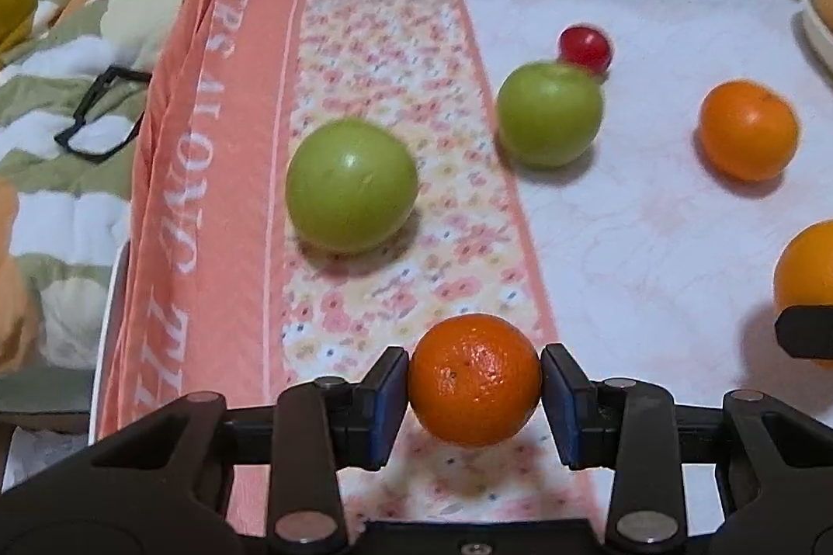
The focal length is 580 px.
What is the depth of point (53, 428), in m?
0.58
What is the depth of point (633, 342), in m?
0.23
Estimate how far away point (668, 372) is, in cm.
22.4
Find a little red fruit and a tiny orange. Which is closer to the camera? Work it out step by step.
Little red fruit: pixel (584, 46), depth: about 31.7 cm
Tiny orange: pixel (476, 376), depth: about 13.9 cm
Comparison: 13.9 < 31.7
Closer to the camera: tiny orange
